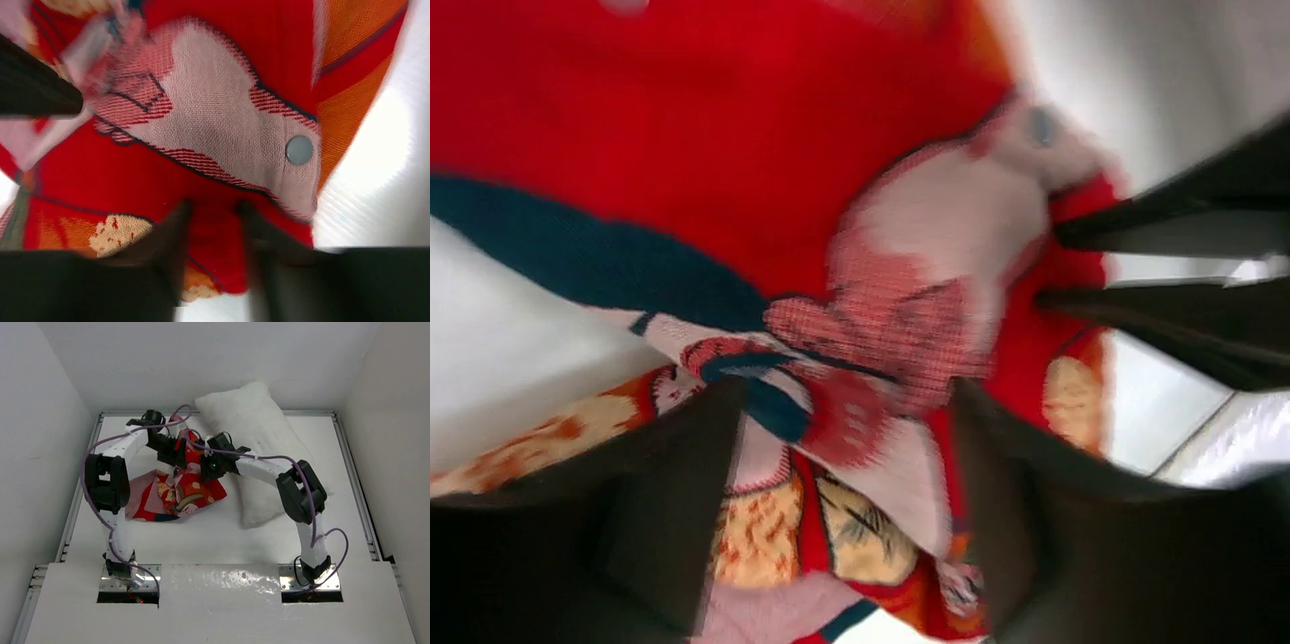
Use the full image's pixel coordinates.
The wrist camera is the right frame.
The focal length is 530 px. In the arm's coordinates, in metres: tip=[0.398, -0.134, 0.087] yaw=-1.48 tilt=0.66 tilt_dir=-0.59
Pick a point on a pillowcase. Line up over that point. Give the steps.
Pillowcase: pixel (874, 309)
Going straight down, the gripper lands at: (815, 357)
Gap right in the image ~ 0.017 m
Gap up in the image ~ 0.014 m
Image right, in the arm's axes = (cos(yaw), sin(yaw)) = (cos(-1.48), sin(-1.48)) = (0.091, -0.996)
Image up, in the arm's axes = (-sin(yaw), cos(yaw)) = (0.996, 0.091)
Move = gap right * image right + gap up * image up = 0.017 * (0.091, -0.996) + 0.014 * (0.996, 0.091) = (0.015, -0.016) m
Goal = tip + move = (0.398, -0.134) + (0.015, -0.016) = (0.413, -0.150) m
Distance to move = sqrt(0.015**2 + (-0.016)**2) = 0.022 m
Lined up before moving (within 0.02 m)? 0.022 >= 0.02, so no
